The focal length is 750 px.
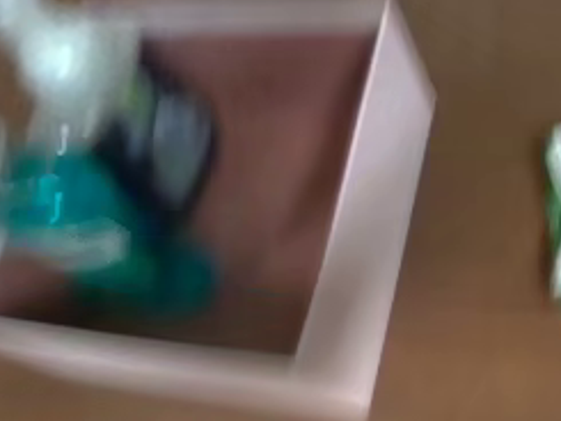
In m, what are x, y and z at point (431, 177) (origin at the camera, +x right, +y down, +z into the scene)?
(0.087, -0.019, 0.424)

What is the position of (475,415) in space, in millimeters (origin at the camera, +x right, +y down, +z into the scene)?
(96, 101, 352)

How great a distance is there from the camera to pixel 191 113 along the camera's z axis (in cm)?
46.4

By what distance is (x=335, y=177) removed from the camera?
17.76 inches

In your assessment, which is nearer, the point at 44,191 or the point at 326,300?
the point at 326,300

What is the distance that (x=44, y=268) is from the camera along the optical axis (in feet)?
1.41

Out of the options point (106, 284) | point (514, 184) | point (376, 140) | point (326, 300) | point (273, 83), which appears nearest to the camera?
point (326, 300)

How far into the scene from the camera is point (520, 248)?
1.249 ft

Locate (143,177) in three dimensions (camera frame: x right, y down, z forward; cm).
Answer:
(-7.5, -1.8, 44.6)

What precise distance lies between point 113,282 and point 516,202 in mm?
223

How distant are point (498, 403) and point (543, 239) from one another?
9.1cm

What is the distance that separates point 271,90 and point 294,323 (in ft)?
0.52

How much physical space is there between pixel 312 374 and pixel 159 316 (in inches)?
6.56

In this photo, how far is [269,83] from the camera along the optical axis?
18.99 inches

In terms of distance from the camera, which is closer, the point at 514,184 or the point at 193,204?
the point at 514,184

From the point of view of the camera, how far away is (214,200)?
0.48m

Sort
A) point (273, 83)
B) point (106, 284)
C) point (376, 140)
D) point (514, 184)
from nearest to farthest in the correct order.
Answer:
point (376, 140)
point (514, 184)
point (106, 284)
point (273, 83)

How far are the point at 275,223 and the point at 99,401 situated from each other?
0.14 meters

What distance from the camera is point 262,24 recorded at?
42.6 cm

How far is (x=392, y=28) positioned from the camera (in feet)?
1.24

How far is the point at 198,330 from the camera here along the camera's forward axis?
0.44 meters

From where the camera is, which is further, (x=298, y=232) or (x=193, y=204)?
(x=193, y=204)

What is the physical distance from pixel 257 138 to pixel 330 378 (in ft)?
0.67
